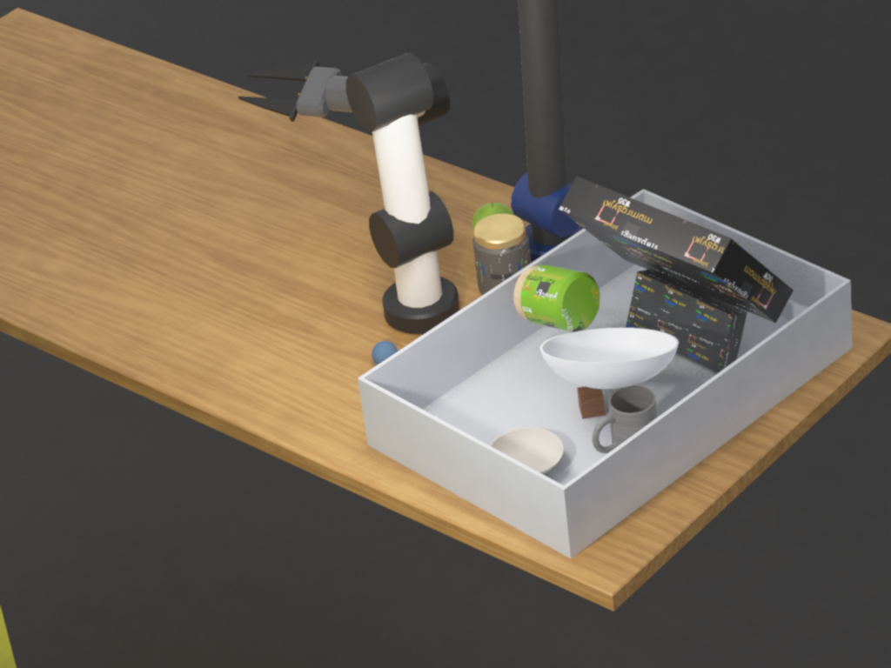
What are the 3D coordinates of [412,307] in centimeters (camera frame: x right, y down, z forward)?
(-5.0, -4.0, 432.5)

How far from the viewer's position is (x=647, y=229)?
13.250ft

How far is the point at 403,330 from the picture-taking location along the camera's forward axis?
4.326 meters

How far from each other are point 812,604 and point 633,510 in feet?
3.321

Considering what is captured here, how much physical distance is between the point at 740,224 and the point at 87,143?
1.523 meters

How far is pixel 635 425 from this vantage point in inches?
156.74

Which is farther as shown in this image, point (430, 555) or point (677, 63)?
point (677, 63)

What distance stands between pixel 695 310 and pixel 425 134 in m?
2.119

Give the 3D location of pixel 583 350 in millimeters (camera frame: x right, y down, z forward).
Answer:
(198, 23, 4119)

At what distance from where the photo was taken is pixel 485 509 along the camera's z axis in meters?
3.972

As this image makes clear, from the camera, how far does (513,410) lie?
414.7 centimetres

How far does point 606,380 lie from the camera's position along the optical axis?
13.027 ft

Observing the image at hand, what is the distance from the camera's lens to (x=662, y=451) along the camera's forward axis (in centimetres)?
393.7

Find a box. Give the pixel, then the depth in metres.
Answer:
(677, 249), 3.998 metres

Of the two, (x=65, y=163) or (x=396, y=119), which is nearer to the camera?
(x=396, y=119)

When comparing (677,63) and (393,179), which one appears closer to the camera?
(393,179)

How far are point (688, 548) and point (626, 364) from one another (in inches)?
44.21

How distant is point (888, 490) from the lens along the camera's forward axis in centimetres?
508.2
